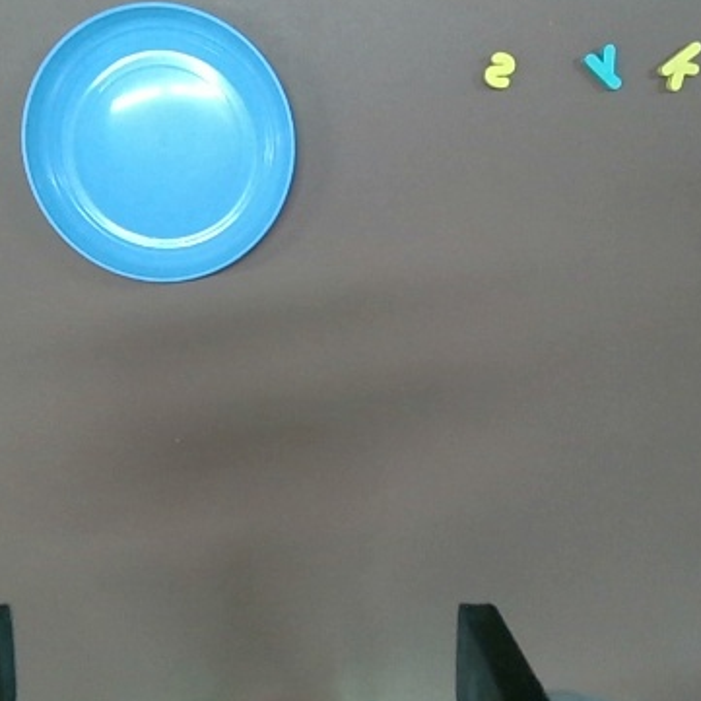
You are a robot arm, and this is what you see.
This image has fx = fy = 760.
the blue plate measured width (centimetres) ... 20
